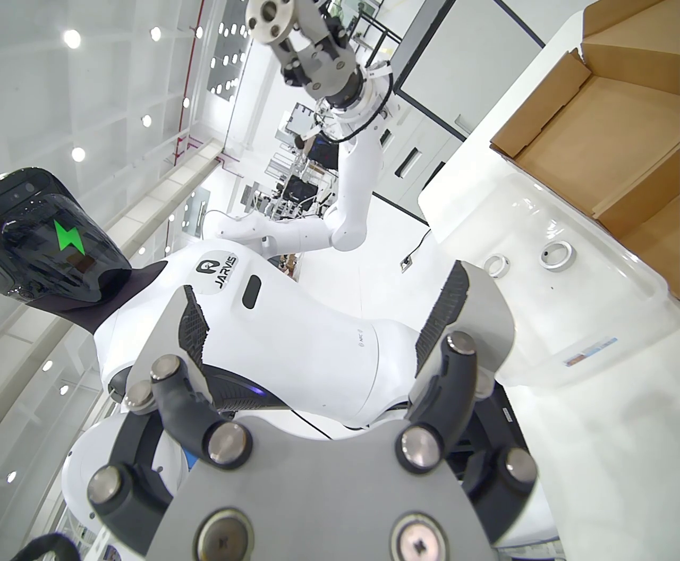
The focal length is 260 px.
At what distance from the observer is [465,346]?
0.241 feet

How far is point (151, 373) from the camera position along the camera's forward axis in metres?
0.07

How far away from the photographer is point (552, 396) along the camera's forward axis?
328mm

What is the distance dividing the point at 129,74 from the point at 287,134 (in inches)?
88.91

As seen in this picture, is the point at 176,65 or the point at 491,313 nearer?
the point at 491,313

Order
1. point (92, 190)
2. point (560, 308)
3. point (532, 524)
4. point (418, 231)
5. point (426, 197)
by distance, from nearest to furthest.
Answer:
point (532, 524) → point (560, 308) → point (426, 197) → point (418, 231) → point (92, 190)

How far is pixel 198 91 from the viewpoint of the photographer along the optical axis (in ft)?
13.99

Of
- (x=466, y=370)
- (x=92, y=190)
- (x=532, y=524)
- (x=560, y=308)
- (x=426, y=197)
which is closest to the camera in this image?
(x=466, y=370)

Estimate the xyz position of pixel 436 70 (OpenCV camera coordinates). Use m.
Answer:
(0.360, -0.662, 0.791)

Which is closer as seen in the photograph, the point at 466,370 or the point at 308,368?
the point at 466,370

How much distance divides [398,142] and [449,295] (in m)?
0.97

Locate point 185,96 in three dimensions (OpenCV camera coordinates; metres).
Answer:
(-2.416, -3.018, 4.249)

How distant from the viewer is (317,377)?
42.9 cm

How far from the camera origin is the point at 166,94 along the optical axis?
400.7cm

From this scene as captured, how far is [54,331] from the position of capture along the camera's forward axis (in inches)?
110.71

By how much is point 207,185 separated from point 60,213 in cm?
525.1

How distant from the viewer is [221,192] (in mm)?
5022

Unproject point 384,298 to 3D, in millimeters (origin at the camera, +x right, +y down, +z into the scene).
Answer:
(466, 219, 2100)

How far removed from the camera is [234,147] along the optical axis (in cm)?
461.0

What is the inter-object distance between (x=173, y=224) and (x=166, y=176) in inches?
45.16

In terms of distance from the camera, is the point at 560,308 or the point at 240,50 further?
the point at 240,50

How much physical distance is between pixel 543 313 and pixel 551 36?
98.3cm

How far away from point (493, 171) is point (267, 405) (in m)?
0.70
